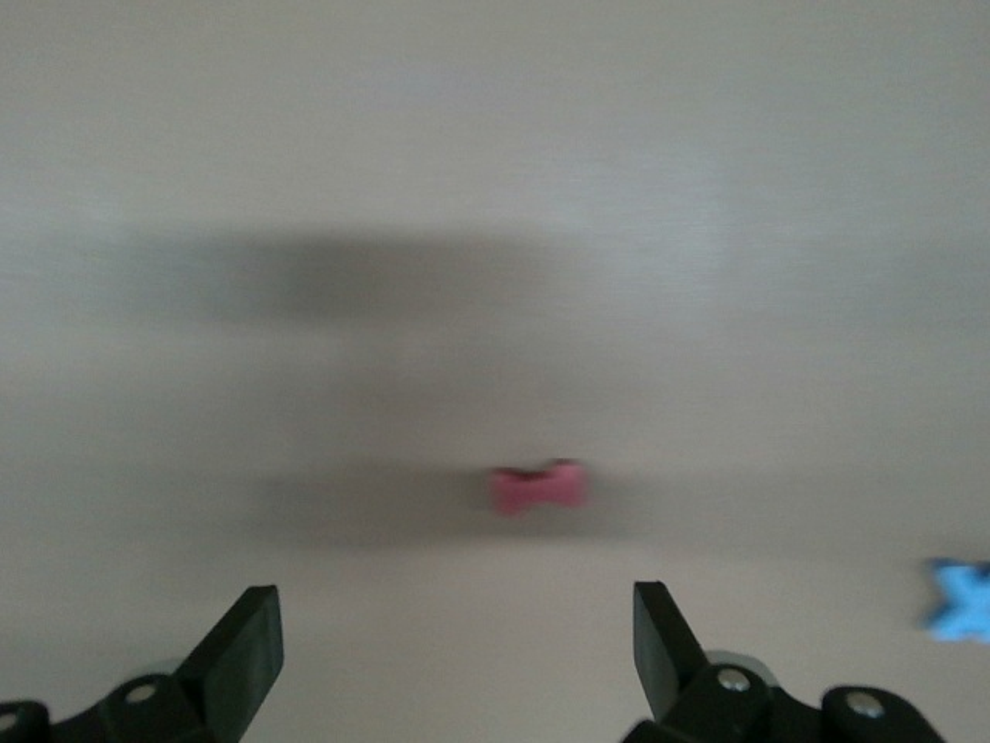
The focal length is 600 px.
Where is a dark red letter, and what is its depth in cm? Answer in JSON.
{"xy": [539, 486], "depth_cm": 22.7}
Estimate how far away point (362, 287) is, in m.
0.215
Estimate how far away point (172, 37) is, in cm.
20.1
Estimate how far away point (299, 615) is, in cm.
24.3
